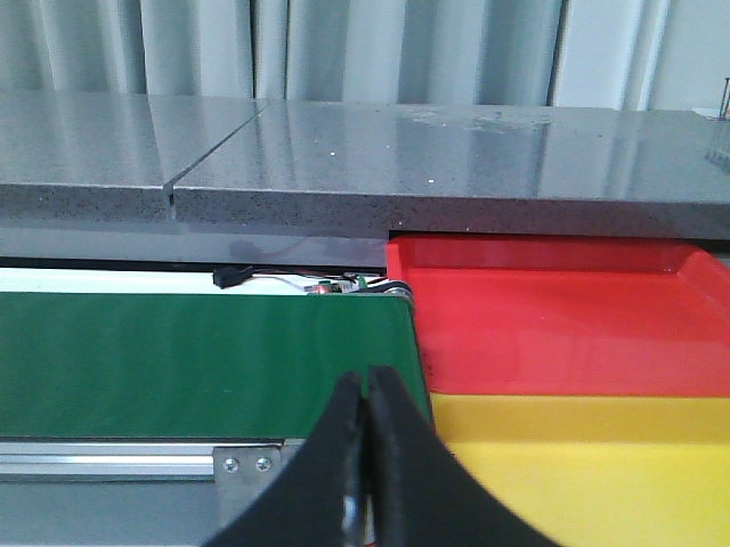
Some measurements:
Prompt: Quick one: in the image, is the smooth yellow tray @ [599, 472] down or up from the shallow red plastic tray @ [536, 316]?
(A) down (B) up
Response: (A) down

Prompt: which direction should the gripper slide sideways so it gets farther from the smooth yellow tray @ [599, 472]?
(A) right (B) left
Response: (B) left

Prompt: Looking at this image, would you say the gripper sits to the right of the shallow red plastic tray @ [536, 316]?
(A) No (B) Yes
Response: (A) No

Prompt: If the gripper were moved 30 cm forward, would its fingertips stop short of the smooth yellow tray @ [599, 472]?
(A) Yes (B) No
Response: (B) No

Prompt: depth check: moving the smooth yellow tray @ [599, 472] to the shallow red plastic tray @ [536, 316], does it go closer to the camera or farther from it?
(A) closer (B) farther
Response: (B) farther

